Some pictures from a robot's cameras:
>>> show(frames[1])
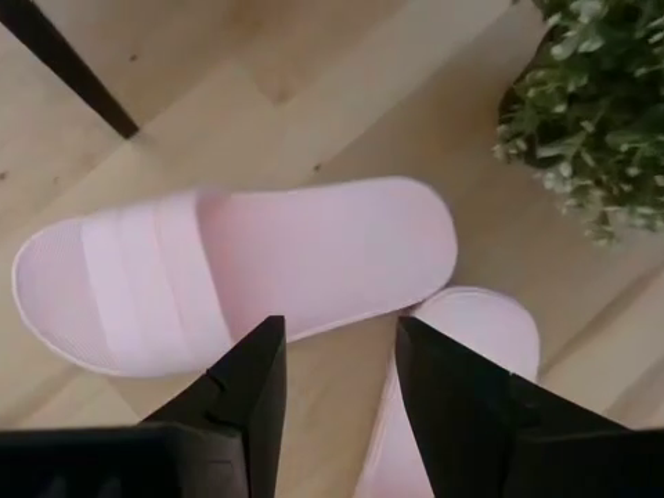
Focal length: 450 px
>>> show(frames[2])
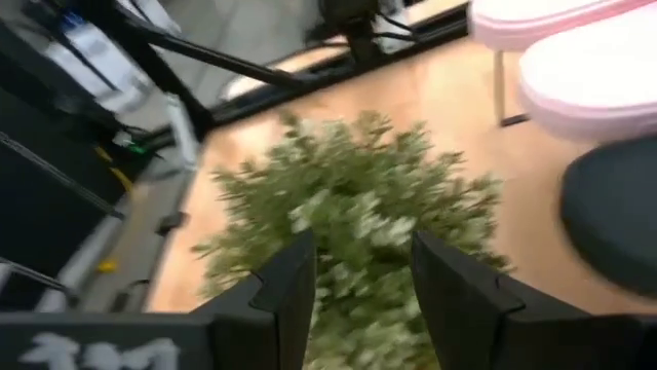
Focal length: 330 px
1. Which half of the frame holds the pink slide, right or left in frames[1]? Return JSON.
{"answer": "left"}
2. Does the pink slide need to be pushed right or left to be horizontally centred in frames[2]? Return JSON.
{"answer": "left"}
